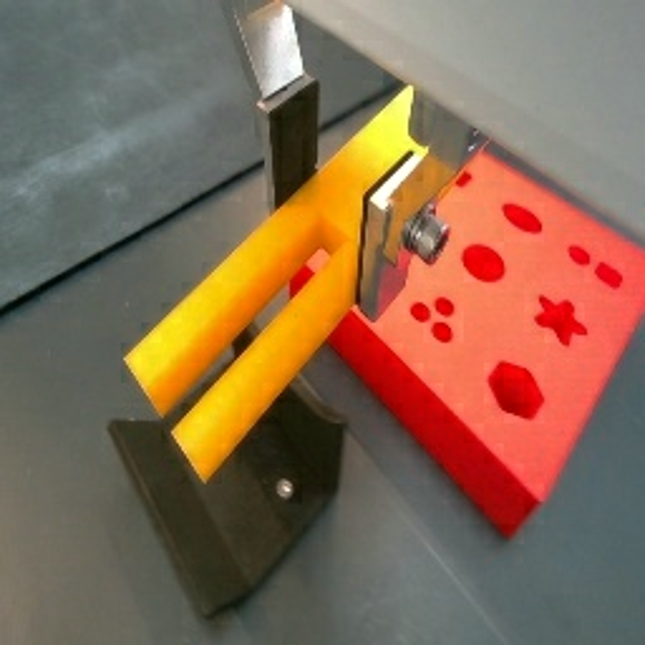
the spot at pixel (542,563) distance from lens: 10 inches
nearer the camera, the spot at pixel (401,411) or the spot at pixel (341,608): The spot at pixel (341,608)
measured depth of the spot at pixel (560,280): 13 inches
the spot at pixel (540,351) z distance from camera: 11 inches
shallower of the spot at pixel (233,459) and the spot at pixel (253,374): The spot at pixel (253,374)
